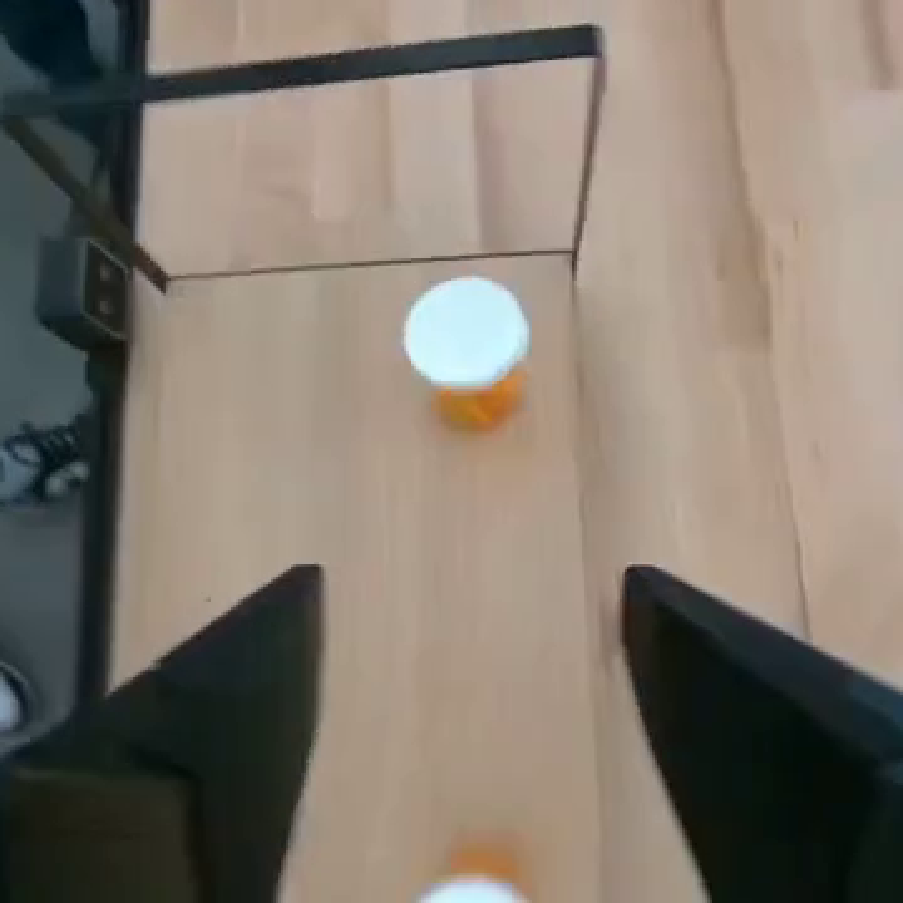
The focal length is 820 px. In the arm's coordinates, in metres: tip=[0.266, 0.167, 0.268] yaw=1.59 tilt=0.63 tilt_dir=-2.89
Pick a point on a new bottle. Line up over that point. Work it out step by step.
New bottle: at (465, 349)
Spot straight below the gripper: (526, 646)
Error right in the picture ≈ -0.017 m
Error up in the picture ≈ 0.104 m
Picture right, in the arm's axes = (cos(yaw), sin(yaw)) = (cos(1.59), sin(1.59)) = (-0.019, 1.000)
Picture up, in the arm's axes = (-sin(yaw), cos(yaw)) = (-1.000, -0.019)
Move = error right · picture right + error up · picture up = -0.017 · (-0.019, 1.000) + 0.104 · (-1.000, -0.019) = (-0.104, -0.019) m
Target = tip + move = (0.266, 0.167) + (-0.104, -0.019) = (0.162, 0.148) m
Distance to move = √((-0.104)² + (-0.019)²) = 0.106 m
Already lined up (within 0.02 m)? 0.106 ≥ 0.02, so no
